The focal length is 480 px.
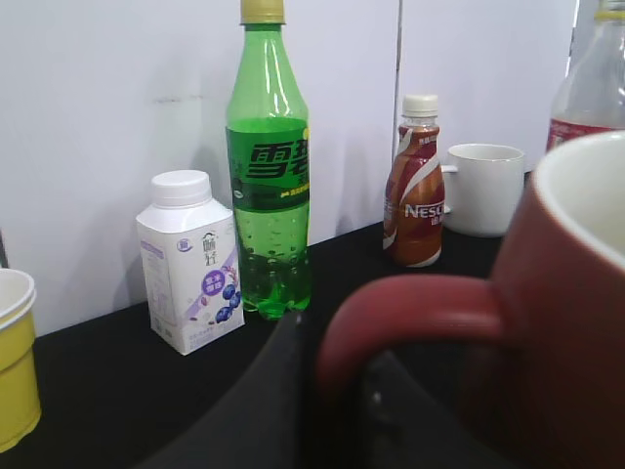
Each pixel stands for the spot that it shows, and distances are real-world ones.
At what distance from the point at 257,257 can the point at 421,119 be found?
193 mm

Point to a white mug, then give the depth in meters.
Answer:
[482, 186], 0.517 meters

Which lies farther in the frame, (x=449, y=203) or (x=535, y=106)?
(x=535, y=106)

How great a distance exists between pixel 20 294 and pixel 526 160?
0.712 metres

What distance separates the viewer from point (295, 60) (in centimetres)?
44.6

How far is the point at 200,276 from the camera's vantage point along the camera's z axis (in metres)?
0.334

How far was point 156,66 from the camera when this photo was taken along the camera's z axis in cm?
36.8

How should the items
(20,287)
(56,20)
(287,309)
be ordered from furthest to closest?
(287,309), (56,20), (20,287)

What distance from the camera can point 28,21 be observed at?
1.019 ft

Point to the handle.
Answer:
[409, 303]

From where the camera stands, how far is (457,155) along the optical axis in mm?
528

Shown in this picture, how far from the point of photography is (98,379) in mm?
316

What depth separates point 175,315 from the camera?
13.13 inches

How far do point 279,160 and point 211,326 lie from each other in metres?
0.130

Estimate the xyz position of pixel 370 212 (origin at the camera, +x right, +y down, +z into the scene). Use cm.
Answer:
(6.8, -0.7, 56.2)

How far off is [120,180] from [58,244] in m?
0.064

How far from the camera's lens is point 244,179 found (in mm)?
343

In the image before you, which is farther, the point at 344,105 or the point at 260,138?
the point at 344,105

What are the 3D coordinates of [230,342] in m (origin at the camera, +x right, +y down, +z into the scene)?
(-0.060, 0.090, 0.351)
